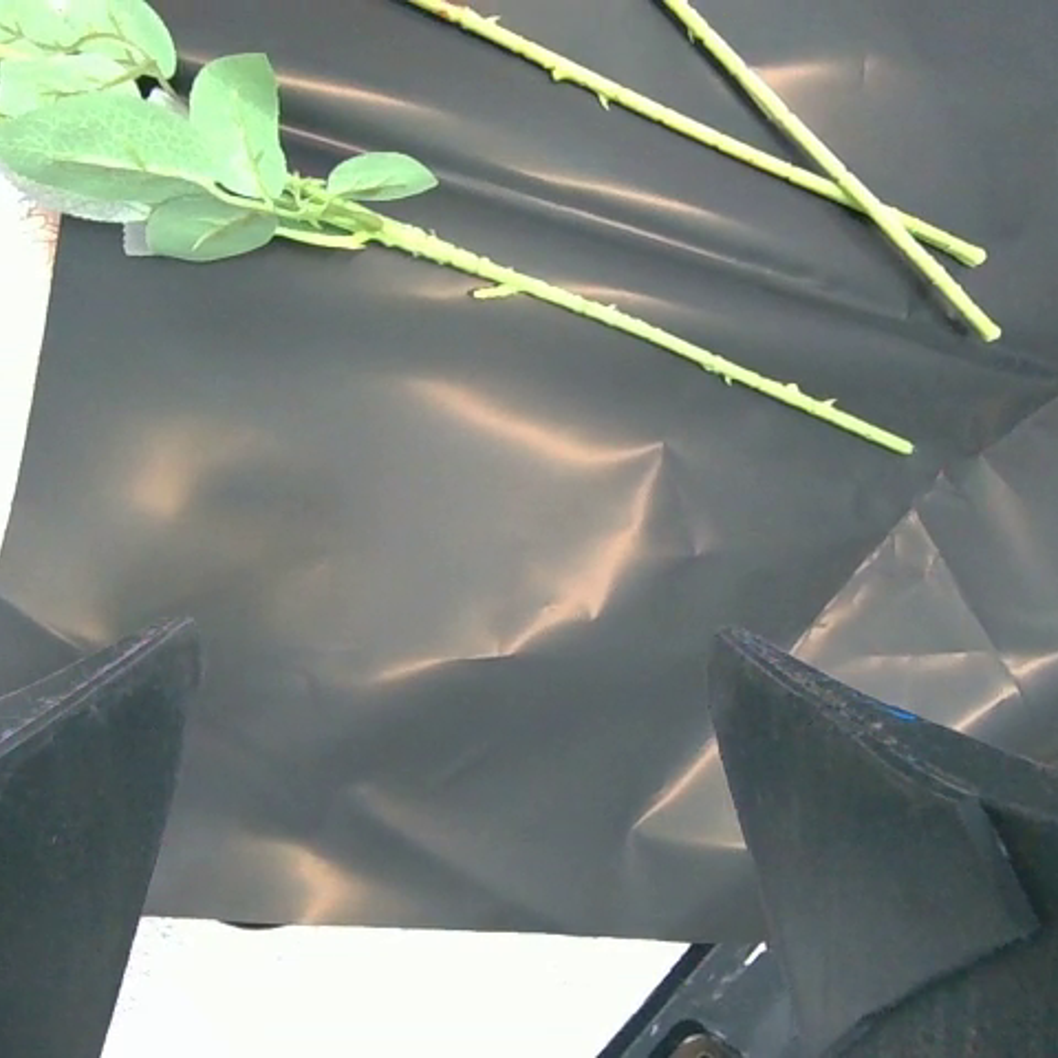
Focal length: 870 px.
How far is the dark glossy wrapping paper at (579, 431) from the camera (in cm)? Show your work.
Physical span ≈ 30.4 cm
Edge pixels: (579, 91), (579, 931)
Span in the image = 931 − 91 = 840 px
Distance from the camera = focal length × physical span ÷ span in the image = 870 × 30.4 ÷ 840 = 31.5 cm
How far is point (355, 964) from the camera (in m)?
0.32
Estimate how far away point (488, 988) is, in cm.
33.2
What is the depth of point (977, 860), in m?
0.07
